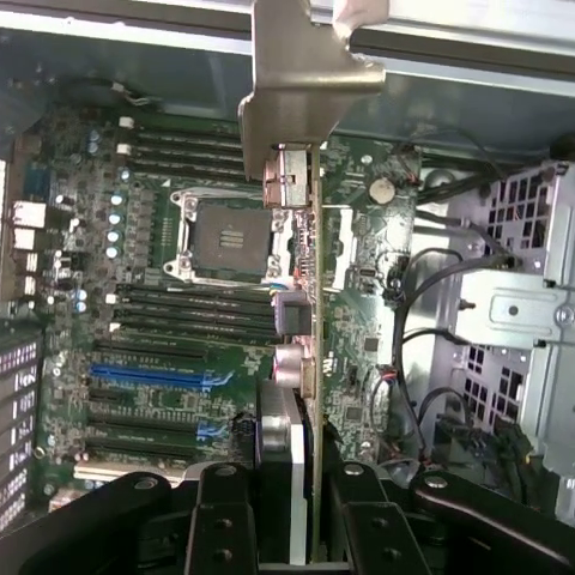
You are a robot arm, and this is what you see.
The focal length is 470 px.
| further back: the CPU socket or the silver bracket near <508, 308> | The CPU socket |
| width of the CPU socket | 0.085 m |
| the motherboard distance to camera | 0.373 m |
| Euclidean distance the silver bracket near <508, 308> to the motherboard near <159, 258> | 0.252 m |
